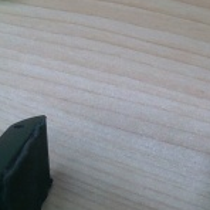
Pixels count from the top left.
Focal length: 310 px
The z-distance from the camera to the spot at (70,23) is 5.7 inches.
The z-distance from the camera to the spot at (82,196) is 4.0 inches.
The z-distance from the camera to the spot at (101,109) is 4.7 inches.
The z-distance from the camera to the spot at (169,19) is 5.7 inches.
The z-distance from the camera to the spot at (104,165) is 4.2 inches.
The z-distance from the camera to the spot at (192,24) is 5.6 inches.
